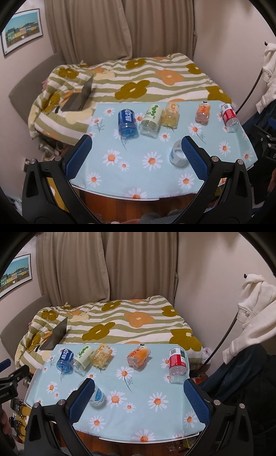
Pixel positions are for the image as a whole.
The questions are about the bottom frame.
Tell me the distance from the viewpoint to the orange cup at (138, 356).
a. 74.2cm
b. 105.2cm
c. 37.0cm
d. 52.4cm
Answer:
c
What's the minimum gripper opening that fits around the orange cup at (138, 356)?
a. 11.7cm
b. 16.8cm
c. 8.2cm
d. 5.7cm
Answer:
d
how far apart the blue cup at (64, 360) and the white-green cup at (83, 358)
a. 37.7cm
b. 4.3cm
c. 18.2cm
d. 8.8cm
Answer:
d
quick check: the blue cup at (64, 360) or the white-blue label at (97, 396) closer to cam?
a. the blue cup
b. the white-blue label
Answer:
b
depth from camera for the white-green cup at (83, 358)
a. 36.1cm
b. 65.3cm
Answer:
a
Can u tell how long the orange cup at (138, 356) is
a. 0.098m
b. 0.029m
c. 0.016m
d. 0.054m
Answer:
a
